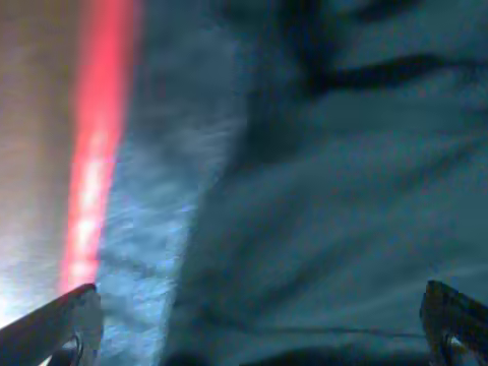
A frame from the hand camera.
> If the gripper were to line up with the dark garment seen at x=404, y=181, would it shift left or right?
My answer: right.
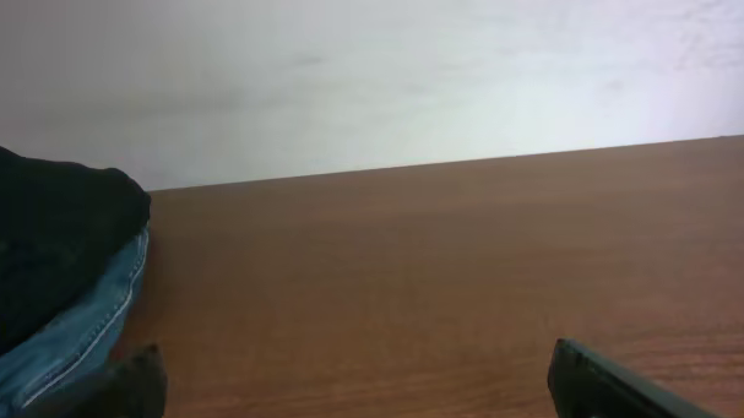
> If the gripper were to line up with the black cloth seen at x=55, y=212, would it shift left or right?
My answer: left.
